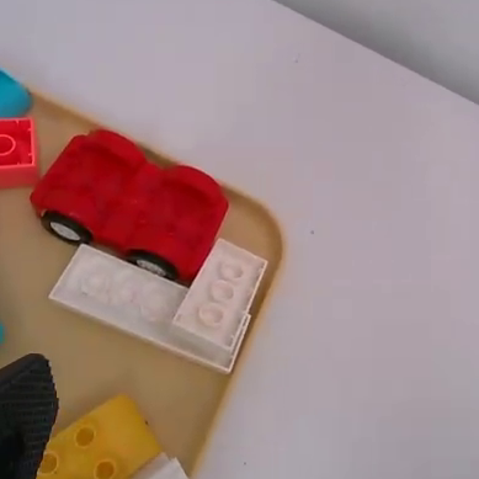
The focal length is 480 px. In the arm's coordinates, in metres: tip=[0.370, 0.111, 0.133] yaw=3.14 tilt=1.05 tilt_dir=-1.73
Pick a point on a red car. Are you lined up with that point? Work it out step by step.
Red car: at (132, 202)
Going straight down, the gripper lands at: (196, 455)
Gap right in the image: about -0.048 m
Gap up in the image: about 0.117 m
Image right, in the arm's axes = (cos(yaw), sin(yaw)) = (cos(3.14), sin(3.14)) = (-1.000, 0.002)
Image up, in the arm's axes = (-sin(yaw), cos(yaw)) = (-0.002, -1.000)
Move = gap right * image right + gap up * image up = -0.048 * (-1.000, 0.002) + 0.117 * (-0.002, -1.000) = (0.048, -0.117) m
Goal = tip + move = (0.370, 0.111) + (0.048, -0.117) = (0.418, -0.006) m
Distance to move = sqrt(0.048^2 + (-0.117)^2) = 0.126 m
Lined up (within 0.02 m)? 0.126 >= 0.02, so no
